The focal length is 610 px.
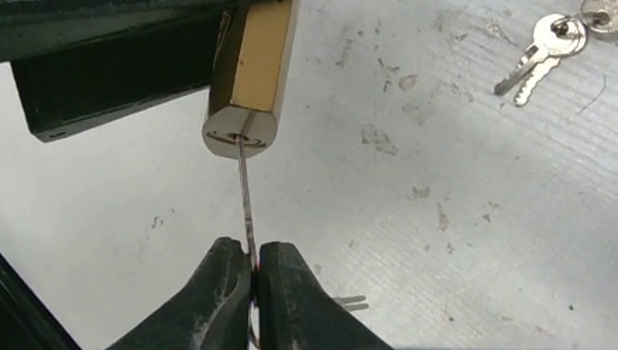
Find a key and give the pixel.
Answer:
(243, 198)

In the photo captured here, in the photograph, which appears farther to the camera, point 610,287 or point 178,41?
point 610,287

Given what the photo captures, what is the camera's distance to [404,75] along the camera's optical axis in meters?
0.310

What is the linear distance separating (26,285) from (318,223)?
251 millimetres

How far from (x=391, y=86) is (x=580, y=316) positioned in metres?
0.136

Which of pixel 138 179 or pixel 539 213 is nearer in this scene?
pixel 539 213

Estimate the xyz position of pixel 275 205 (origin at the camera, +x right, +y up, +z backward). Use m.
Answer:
(-0.019, -0.017, -0.341)

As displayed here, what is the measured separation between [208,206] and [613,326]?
0.216 meters

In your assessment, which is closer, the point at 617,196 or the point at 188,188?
the point at 617,196

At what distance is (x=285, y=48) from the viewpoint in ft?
0.402

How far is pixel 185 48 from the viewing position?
182 mm

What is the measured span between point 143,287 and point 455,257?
0.198m

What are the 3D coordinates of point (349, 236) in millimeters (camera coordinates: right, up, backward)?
(20, -32, -320)

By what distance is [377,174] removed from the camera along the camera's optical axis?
314 millimetres

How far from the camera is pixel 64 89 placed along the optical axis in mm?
177

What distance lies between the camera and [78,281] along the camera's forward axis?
1.350 ft

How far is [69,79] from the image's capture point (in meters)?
0.177

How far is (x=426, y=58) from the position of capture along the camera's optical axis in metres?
0.305
